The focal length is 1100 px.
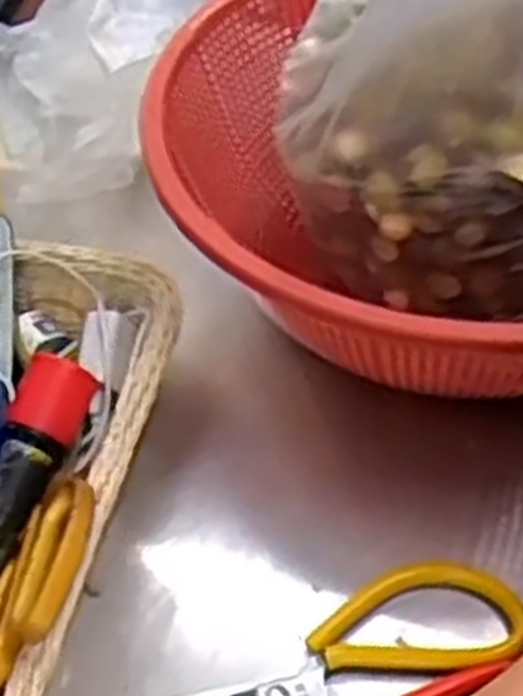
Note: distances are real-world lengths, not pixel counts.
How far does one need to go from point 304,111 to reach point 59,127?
0.261m

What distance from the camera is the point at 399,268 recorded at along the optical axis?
56.6 centimetres

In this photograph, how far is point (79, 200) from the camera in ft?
2.373

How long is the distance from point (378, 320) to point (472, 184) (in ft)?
0.257

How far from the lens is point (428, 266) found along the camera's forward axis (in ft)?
1.834

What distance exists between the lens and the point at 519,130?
20.55 inches

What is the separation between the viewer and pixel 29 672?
0.465 m

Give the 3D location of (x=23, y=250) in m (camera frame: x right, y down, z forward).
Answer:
(-0.139, -0.057, 0.635)

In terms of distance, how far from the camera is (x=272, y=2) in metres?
0.701

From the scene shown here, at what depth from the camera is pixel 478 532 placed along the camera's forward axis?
576 millimetres

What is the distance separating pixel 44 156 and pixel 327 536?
0.337m

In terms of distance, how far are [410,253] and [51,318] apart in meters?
0.225

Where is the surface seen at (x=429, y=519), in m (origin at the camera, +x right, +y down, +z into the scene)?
(0.088, 0.090, 0.586)

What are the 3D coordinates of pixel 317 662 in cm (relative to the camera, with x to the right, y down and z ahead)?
(2.6, 14.9, 52.4)

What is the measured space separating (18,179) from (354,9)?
0.231 meters

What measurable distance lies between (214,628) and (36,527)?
4.02 inches

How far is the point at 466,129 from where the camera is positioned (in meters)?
0.525

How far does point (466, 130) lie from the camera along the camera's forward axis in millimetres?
525
